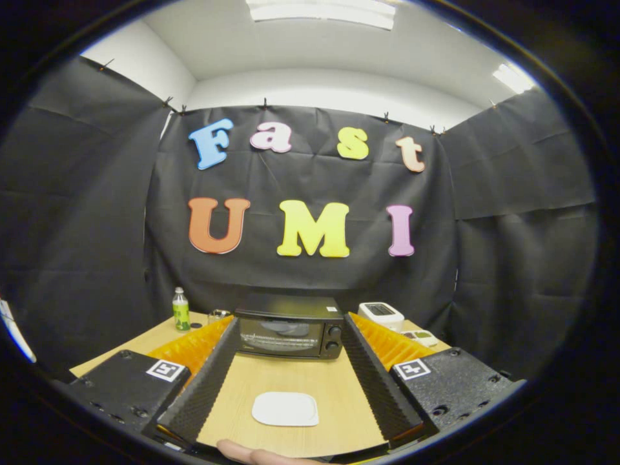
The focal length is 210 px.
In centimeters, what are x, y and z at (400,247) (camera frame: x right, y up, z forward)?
(46.8, -8.1, 102.6)

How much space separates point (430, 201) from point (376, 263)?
0.56 metres

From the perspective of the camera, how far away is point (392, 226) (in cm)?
105.0

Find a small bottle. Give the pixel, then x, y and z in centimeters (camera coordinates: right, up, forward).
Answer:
(181, 309), at (-45.2, -31.0, 60.1)

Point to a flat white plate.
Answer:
[285,409]

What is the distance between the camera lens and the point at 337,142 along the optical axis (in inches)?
45.02

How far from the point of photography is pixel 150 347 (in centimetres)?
43.4

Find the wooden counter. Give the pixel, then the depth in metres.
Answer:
[338,388], 0.405 metres

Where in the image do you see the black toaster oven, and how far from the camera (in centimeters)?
(289, 326), 51.6 centimeters

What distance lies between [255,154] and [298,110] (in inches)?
18.62

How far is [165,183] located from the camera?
3.011 ft

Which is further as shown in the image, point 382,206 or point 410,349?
point 382,206

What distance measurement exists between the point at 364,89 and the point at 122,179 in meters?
1.77

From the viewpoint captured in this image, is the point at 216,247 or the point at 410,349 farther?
the point at 216,247

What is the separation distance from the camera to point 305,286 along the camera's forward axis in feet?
3.08

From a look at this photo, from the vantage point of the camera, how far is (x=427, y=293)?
101.9 centimetres

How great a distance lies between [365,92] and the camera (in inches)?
49.47

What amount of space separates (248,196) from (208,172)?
0.973 ft

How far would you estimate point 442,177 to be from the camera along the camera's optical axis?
1.14 metres

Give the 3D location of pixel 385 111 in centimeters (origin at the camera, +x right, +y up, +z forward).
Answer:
(57.1, 101.4, 123.3)

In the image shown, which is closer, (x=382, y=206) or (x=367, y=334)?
(x=367, y=334)
